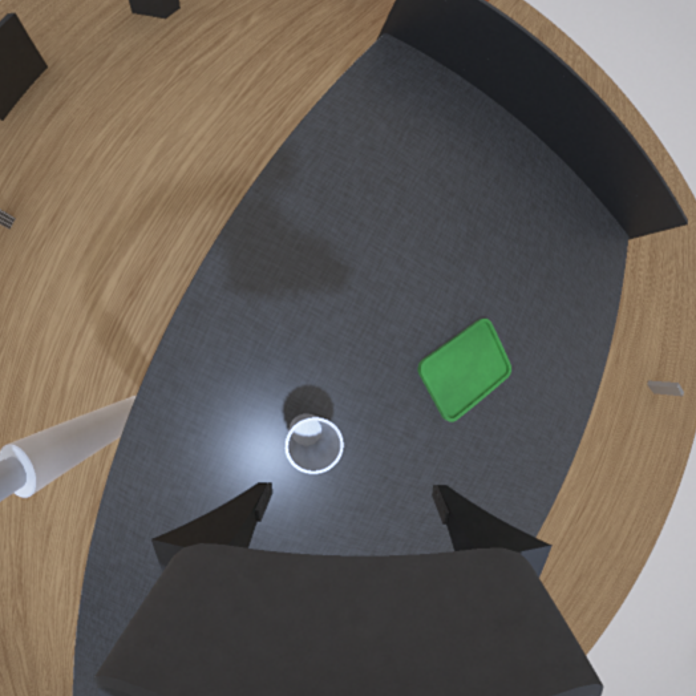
camera distance: the cup at [312, 444] less than the point at [231, 101]? Return a boolean. -> true
Estimate the distance from the camera to the tray at [465, 369]. Report lengths in metres. Number only. -> 0.518
Find the distance between the point at [280, 288] and the camera. Report lengths in metres. Number only. -> 0.453
Estimate the camera's range to the point at [505, 257]. Report lengths in metres. Number only. -> 0.545
